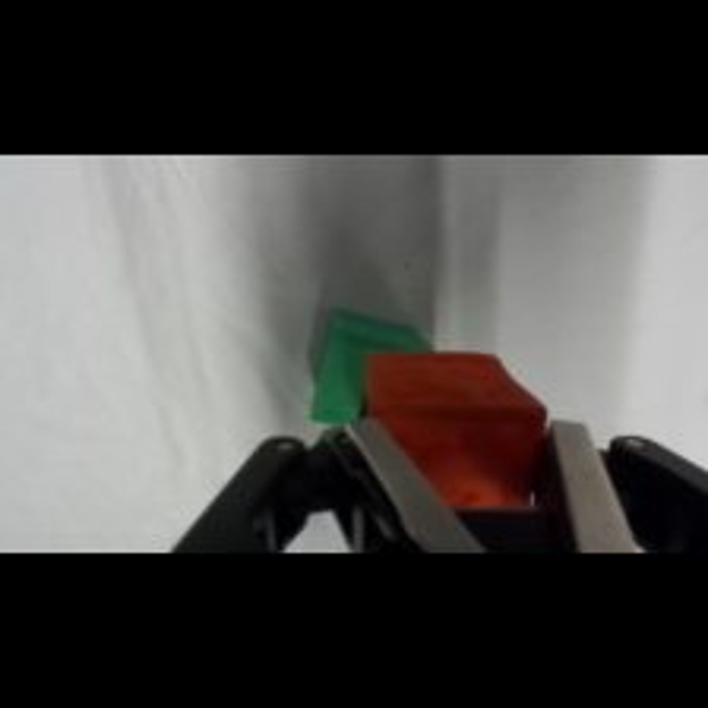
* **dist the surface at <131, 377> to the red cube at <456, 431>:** 22.4 cm
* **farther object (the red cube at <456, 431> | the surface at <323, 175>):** the surface at <323, 175>
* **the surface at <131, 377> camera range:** 25.3 cm
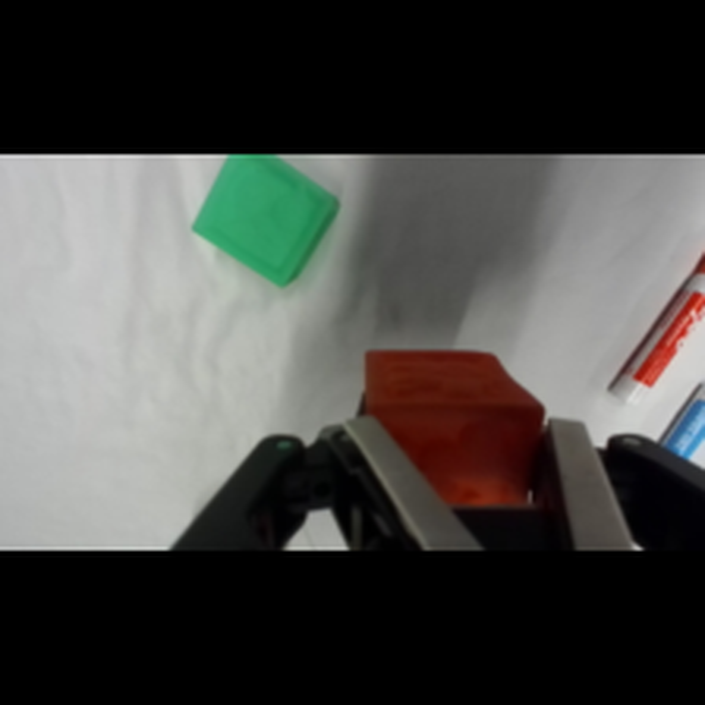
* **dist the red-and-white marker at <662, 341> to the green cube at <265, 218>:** 27.0 cm
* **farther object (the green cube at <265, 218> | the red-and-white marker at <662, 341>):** the red-and-white marker
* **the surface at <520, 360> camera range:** 27.5 cm
